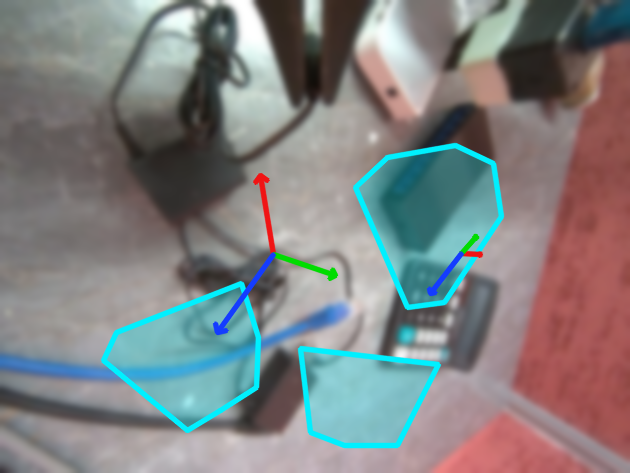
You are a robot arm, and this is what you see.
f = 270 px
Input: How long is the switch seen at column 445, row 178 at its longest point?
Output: 14.7 cm
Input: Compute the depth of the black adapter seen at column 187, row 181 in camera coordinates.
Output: 13.9 cm
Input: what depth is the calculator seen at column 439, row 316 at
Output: 31.3 cm
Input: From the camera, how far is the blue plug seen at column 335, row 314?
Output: 21.1 cm
